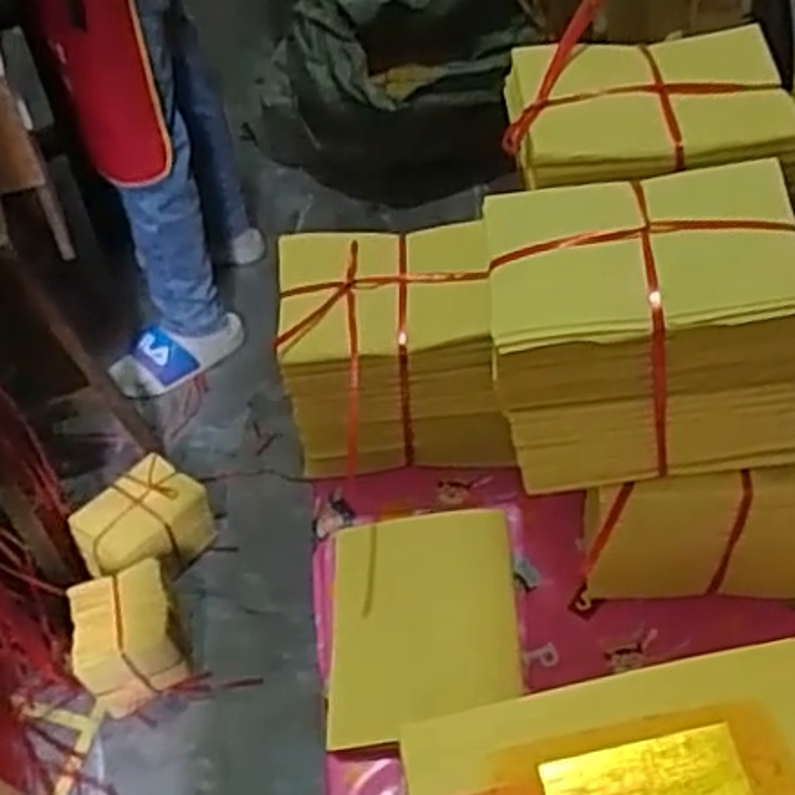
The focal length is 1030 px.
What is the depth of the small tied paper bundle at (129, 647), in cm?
143.2
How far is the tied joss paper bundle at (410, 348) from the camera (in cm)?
73.4
